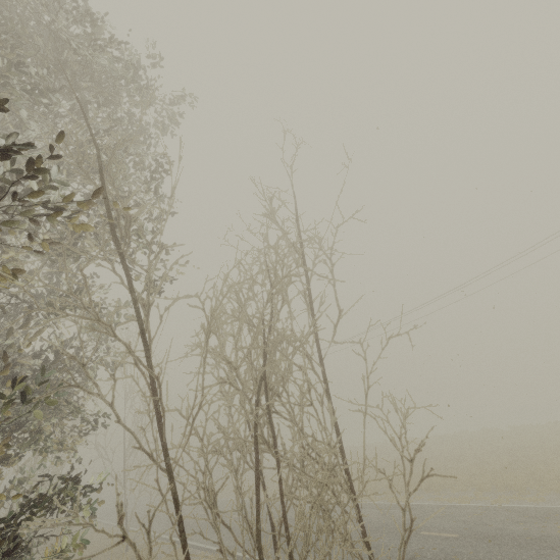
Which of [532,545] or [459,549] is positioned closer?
[532,545]

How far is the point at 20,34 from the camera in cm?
628

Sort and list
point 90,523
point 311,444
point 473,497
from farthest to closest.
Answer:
point 473,497 > point 311,444 > point 90,523

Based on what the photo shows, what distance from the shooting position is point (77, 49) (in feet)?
20.6

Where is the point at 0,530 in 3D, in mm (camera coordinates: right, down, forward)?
(-4469, 4002, 5254)

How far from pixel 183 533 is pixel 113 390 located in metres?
2.27

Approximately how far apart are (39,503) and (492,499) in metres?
18.2

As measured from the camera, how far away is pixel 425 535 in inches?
502

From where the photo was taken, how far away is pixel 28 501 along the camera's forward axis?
19.1ft

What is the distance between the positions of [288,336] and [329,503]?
310 cm

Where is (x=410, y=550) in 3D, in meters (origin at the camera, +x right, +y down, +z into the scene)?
(4.69, 9.72, 11.88)

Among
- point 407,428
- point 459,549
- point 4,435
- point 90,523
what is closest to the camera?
point 90,523

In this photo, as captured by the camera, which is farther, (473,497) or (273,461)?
(273,461)

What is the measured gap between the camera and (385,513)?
1618cm

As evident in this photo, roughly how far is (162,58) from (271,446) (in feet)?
32.3

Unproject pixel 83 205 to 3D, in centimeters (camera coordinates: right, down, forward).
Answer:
(-191, -72, 315)

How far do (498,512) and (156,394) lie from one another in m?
15.6

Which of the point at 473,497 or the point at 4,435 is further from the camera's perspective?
the point at 473,497

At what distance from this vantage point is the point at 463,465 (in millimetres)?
21851
